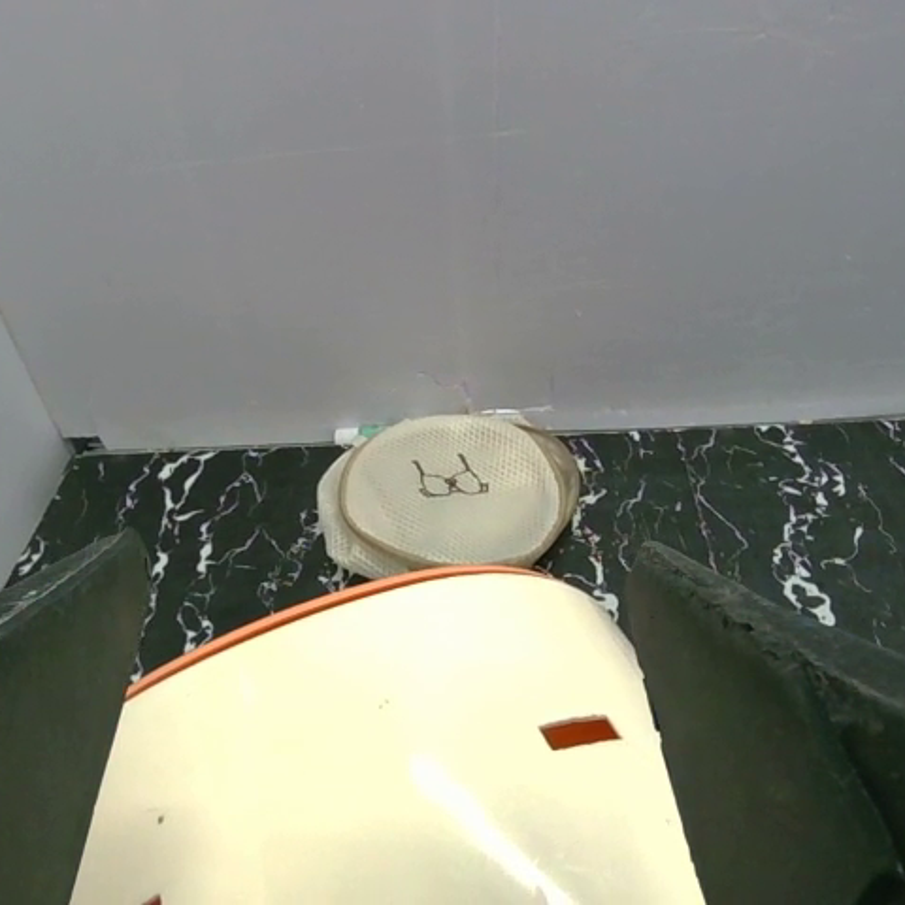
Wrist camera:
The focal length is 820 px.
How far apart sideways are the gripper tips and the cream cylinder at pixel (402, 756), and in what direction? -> 0.4 centimeters right
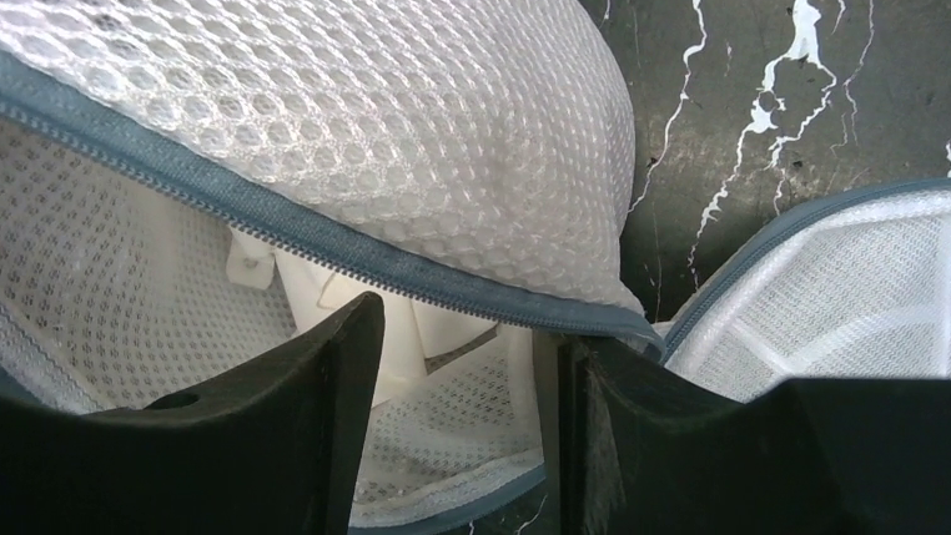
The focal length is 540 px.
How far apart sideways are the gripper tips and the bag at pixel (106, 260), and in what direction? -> 8.9 centimeters left
